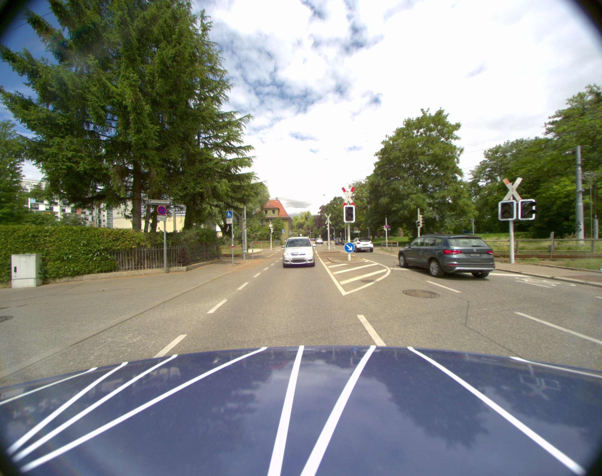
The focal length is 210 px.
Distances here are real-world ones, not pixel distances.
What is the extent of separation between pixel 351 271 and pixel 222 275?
5989mm

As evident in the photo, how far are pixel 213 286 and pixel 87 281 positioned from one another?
536 cm

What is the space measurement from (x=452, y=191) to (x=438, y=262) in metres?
22.5

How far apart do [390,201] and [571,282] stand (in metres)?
24.6

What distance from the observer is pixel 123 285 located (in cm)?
800

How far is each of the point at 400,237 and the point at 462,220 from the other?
101ft

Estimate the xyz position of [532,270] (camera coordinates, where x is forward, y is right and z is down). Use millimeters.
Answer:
(9141, 9943, 1309)

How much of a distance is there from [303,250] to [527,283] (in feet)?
27.8

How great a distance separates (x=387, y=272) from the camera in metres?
9.57

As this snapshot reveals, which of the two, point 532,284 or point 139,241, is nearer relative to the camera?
point 532,284

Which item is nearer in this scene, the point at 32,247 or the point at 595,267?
the point at 32,247

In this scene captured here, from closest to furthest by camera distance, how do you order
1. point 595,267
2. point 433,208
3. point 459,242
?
point 459,242 < point 595,267 < point 433,208

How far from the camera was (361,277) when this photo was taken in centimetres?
837

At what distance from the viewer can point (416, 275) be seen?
8.83 m

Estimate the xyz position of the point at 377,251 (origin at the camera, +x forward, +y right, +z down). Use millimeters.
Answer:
(23145, 8222, 1223)

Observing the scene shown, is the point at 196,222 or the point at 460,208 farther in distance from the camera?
the point at 460,208

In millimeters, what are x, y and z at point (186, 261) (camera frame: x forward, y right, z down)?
(10317, -5655, 1016)

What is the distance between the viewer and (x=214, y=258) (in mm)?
13155

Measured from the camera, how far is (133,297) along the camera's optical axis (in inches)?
247

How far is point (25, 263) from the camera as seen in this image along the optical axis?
7423 mm

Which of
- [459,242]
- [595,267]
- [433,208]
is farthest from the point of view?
[433,208]

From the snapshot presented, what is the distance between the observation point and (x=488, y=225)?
215 feet

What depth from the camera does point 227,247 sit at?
114ft
